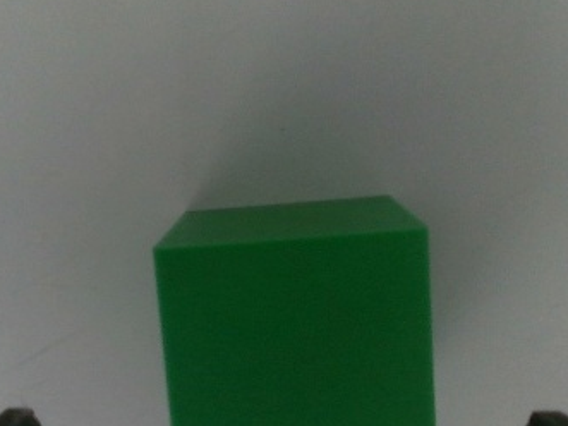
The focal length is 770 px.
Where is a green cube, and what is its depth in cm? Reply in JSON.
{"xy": [294, 279], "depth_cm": 13.9}
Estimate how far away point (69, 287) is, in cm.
18.8
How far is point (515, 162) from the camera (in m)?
0.178
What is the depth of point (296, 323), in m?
0.141
